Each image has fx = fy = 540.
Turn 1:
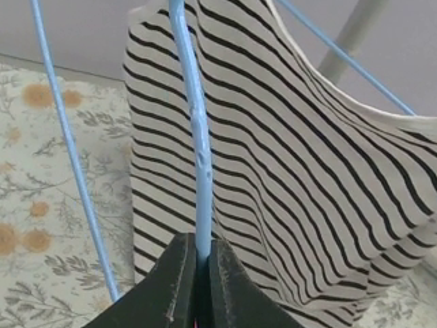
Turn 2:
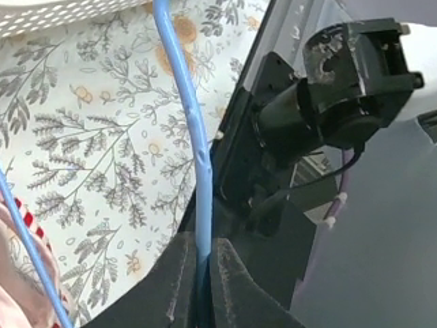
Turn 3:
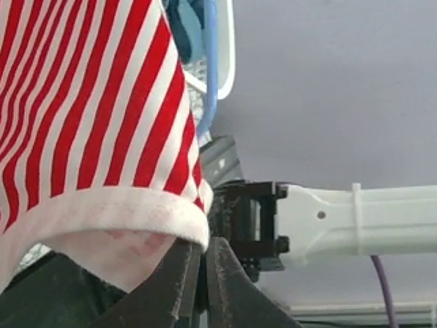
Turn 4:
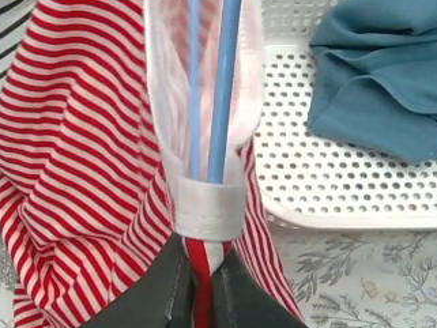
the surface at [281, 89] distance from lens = 525 mm.
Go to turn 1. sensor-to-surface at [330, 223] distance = 440 mm.
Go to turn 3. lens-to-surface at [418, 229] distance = 416 mm.
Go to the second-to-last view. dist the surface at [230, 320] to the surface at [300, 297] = 741 mm.
